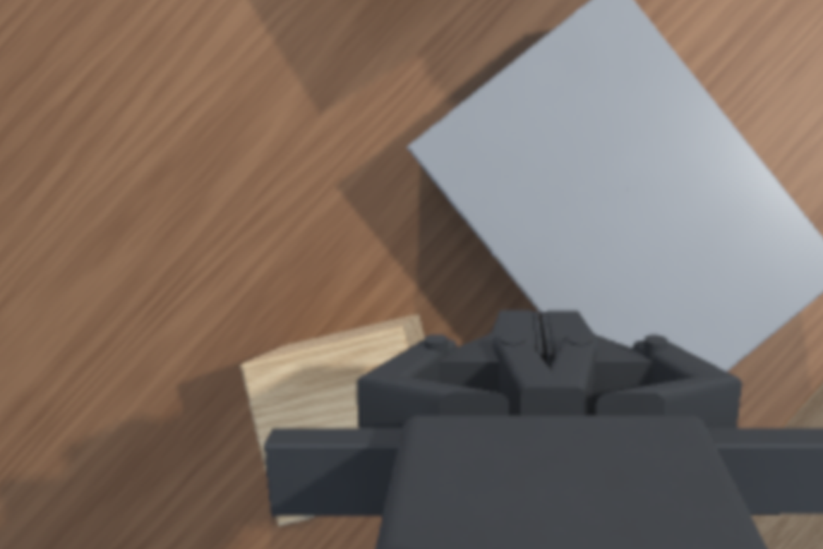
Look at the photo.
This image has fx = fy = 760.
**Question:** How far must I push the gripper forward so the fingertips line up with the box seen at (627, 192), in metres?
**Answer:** About 0.098 metres.

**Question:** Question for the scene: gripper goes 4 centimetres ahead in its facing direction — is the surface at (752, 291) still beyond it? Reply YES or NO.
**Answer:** YES

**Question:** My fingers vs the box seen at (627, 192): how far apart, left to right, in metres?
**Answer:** Close to 0.036 metres right.

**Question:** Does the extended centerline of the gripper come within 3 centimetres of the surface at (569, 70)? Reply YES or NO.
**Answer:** NO

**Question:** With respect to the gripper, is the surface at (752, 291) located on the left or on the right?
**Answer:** Right!

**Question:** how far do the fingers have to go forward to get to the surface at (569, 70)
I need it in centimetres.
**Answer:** Around 11.0 centimetres forward.

